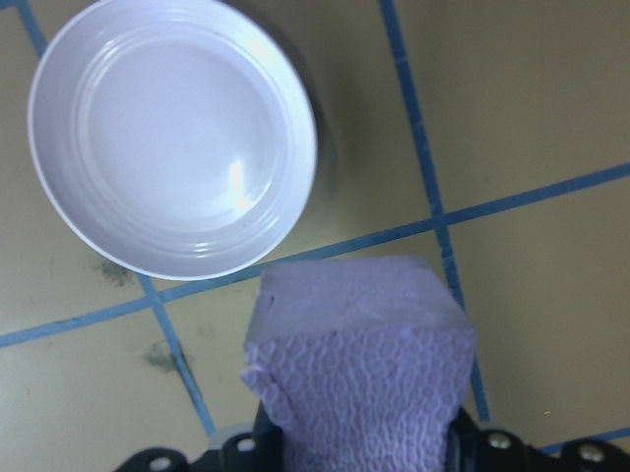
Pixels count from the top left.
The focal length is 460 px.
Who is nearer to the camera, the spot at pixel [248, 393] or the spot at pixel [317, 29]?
spot at pixel [317, 29]

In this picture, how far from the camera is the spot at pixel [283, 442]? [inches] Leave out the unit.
5.3

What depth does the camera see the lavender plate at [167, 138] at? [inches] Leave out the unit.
13.2

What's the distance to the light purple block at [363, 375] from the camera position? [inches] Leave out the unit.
5.2

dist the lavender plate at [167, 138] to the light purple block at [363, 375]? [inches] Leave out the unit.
10.4

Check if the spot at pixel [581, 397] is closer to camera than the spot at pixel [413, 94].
Nope

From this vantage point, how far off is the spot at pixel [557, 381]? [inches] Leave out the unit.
15.4

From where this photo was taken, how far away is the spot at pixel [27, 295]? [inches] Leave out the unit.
14.9

